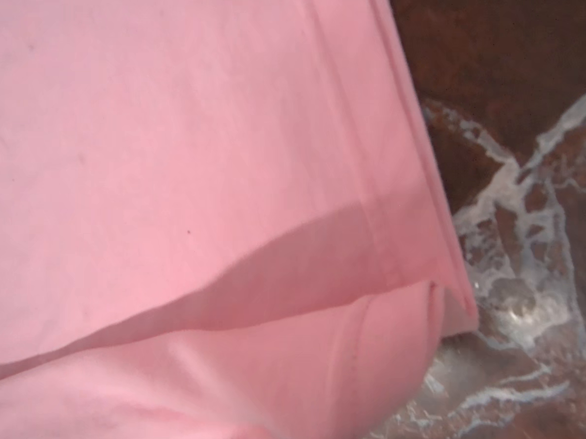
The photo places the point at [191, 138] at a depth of 136 mm.
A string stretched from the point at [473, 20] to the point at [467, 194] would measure 49 mm.
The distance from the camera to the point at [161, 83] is 136 mm.
